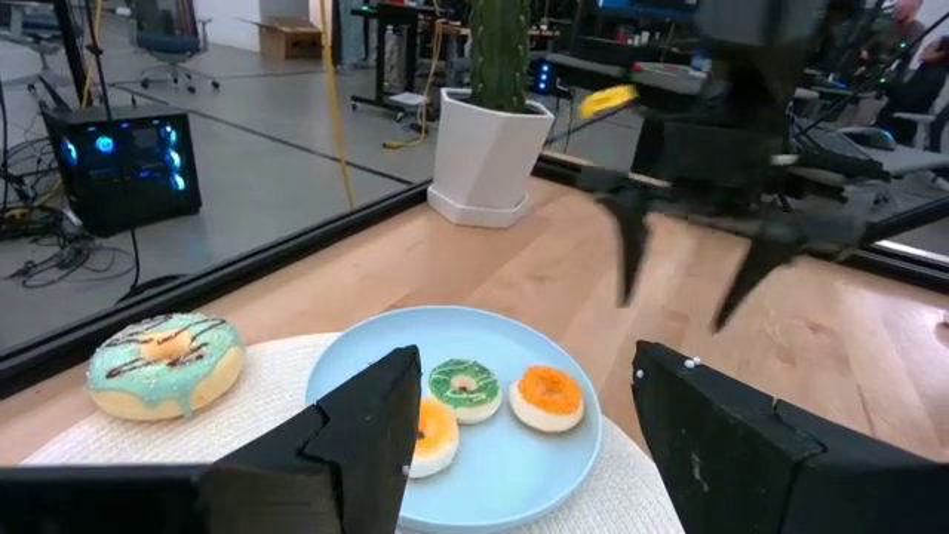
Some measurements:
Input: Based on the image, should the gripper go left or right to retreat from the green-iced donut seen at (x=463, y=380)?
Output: Right.
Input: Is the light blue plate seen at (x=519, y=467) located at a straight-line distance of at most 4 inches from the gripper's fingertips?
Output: No.
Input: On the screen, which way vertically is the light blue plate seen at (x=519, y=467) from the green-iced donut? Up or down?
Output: Down.
